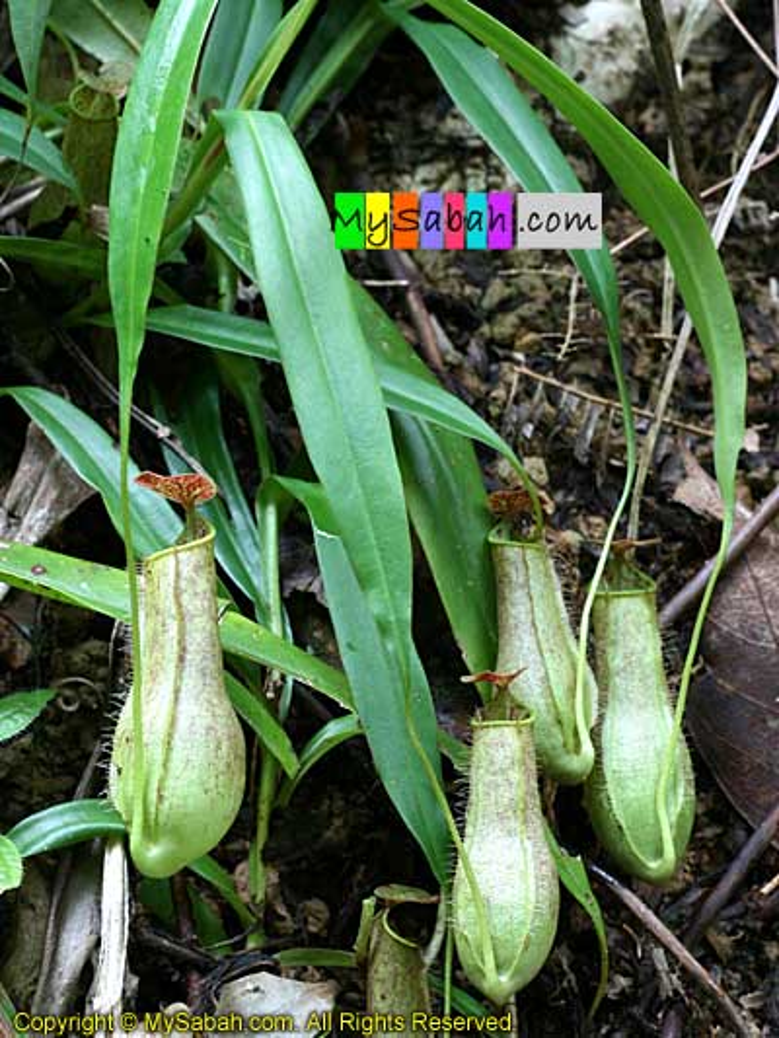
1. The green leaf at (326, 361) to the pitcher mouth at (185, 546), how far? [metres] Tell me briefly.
0.071 metres or so.
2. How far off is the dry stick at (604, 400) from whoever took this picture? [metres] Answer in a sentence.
I'd say 0.724 metres.
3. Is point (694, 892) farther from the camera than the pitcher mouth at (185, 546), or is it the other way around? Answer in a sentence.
Point (694, 892) lies farther out.
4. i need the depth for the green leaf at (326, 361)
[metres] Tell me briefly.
Approximately 0.521 metres.
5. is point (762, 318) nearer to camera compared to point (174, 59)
No.
